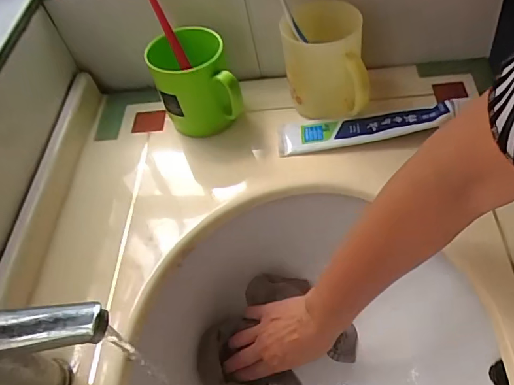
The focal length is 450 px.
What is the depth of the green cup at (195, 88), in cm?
51.7
